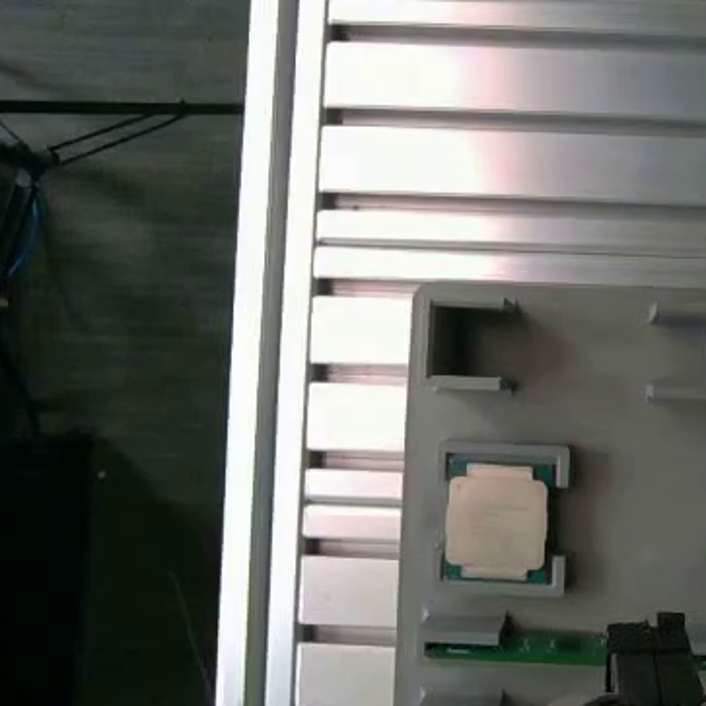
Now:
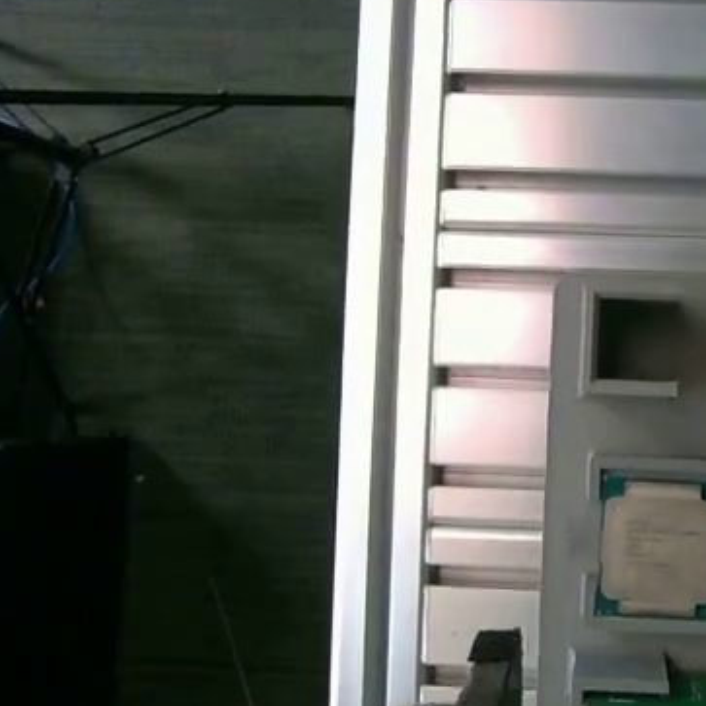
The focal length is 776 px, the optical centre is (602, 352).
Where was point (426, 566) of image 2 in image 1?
[304, 539]
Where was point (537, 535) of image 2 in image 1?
[398, 511]
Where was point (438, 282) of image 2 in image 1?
[315, 291]
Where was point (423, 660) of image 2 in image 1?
[299, 621]
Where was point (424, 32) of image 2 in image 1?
[304, 72]
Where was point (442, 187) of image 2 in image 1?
[319, 208]
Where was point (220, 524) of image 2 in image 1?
[179, 518]
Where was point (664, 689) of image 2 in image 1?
[494, 641]
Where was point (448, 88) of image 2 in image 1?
[324, 121]
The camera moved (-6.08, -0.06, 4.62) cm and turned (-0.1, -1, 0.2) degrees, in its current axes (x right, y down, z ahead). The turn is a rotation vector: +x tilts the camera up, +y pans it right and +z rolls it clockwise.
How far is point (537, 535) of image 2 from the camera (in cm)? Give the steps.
Match in image 1: (398, 511)
Lens distortion: small
With the camera's turn undone = (398, 511) rotated by (0.1, 1, -0.2) degrees = (413, 510)
Shift in x = 413 - 537 = -124 px
Pixels from centre = 413 - 602 = -189 px
Depth = (focal length * move right - pixels from centre * move ahead) / shift = (776 * (-6.08) - (-189) * 4.62) / (-124) = (-4718.08 - (-873.18)) / (-124) = -3844.9 / (-124) = 31.0 cm
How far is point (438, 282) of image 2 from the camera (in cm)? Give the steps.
Match in image 1: (315, 291)
Lens distortion: small
With the camera's turn undone = (315, 291) rotated by (0.1, 1, -0.2) degrees = (330, 291)
Shift in x = 330 - 438 = -108 px
Pixels from centre = 330 - 602 = -272 px
Depth = (focal length * move right - pixels from centre * move ahead) / shift = (776 * (-6.08) - (-272) * 4.62) / (-108) = (-4718.08 - (-1256.64)) / (-108) = -3461.44 / (-108) = 32.1 cm
